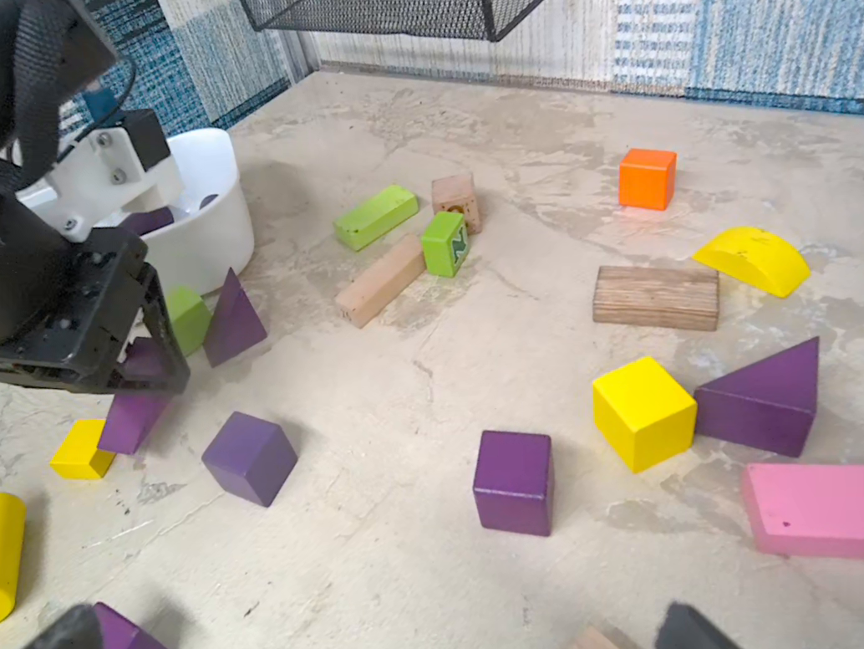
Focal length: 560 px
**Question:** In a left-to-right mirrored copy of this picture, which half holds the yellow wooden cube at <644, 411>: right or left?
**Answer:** left

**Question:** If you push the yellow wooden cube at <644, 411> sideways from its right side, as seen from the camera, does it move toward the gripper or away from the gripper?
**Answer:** toward the gripper

